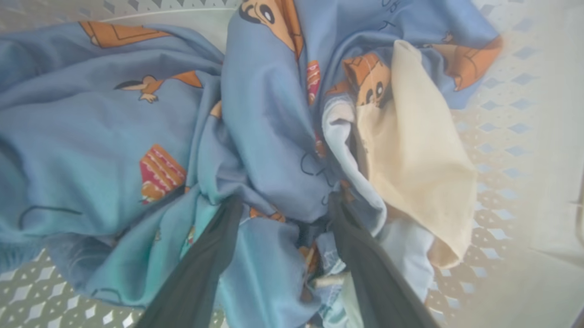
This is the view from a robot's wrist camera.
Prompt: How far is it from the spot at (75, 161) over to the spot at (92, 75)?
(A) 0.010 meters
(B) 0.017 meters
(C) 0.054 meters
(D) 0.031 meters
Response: (C)

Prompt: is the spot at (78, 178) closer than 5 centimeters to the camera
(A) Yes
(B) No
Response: (B)

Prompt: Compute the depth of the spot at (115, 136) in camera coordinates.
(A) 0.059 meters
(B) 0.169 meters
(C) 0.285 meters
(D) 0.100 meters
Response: (D)

